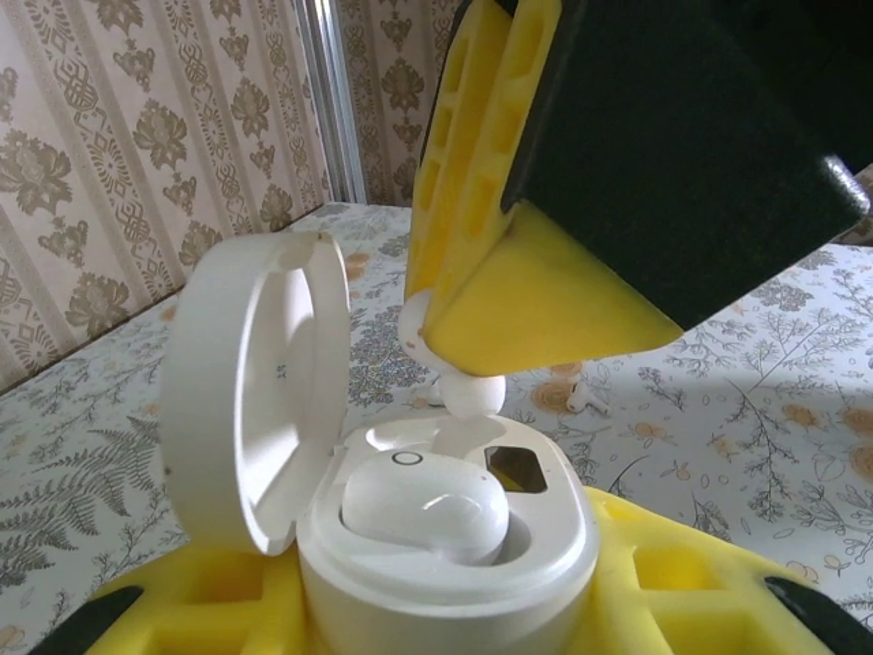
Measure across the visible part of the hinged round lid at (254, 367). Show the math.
True size ~ 3.5 cm
Edge pixels: (245, 549), (261, 235)
Size in pixels = sqrt((261 - 245)**2 + (549 - 235)**2) = 314 px
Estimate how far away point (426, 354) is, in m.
0.10
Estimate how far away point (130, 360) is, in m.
0.49
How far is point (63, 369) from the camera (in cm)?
48.7
